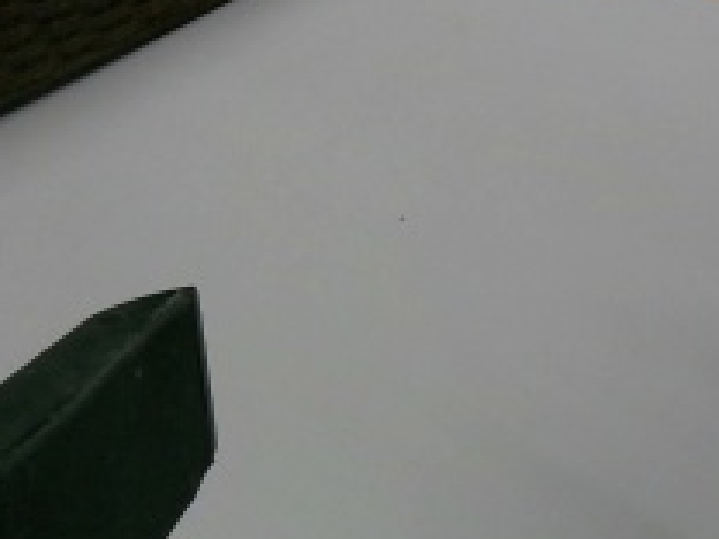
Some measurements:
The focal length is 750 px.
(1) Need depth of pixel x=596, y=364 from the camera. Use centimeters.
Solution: around 23.8 cm
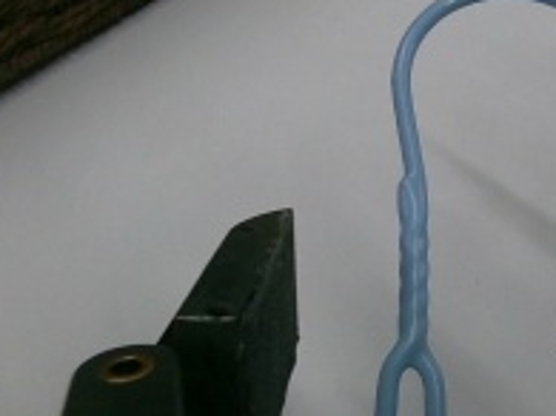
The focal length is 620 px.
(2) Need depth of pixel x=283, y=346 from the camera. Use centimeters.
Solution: around 9.4 cm
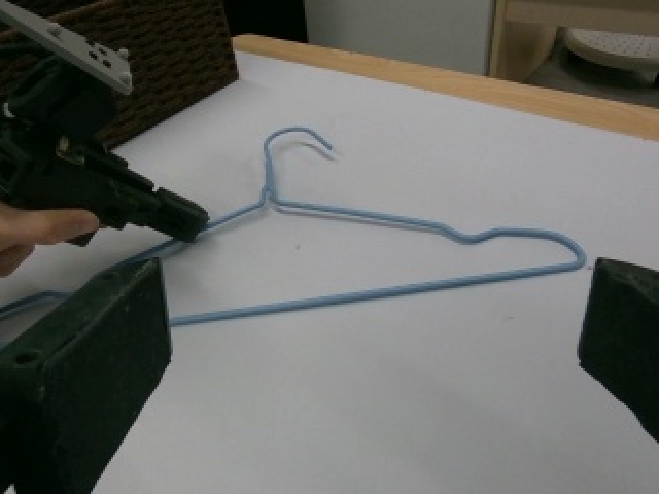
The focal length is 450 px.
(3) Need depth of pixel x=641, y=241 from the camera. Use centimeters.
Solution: around 27.2 cm
